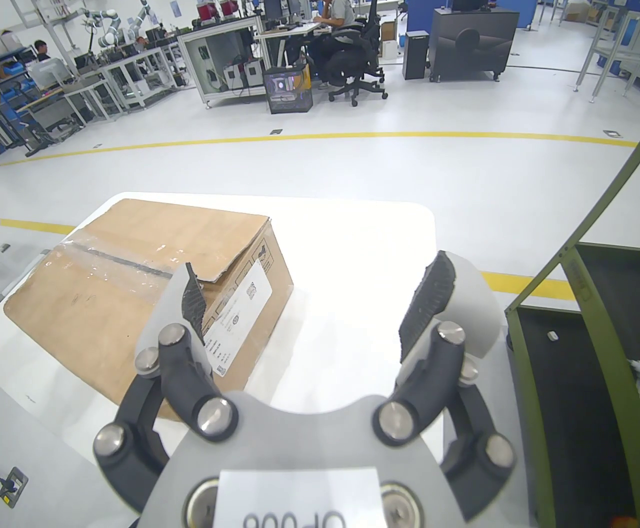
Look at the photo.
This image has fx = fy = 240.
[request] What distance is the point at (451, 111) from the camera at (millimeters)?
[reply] 2186
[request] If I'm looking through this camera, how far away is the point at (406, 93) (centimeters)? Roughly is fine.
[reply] 265
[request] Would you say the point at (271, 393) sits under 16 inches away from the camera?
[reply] yes
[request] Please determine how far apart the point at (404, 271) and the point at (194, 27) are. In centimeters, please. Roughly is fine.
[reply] 420
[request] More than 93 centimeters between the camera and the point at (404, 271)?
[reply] no
